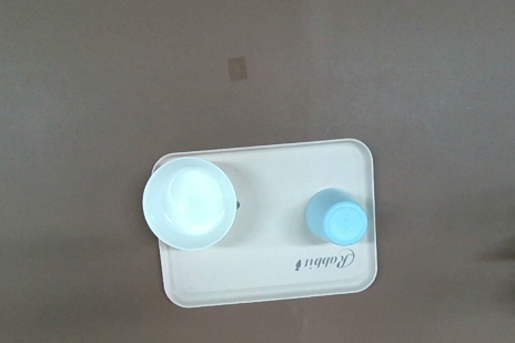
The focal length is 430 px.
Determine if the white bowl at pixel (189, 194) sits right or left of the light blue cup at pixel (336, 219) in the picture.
Left.
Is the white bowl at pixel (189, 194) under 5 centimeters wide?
No.
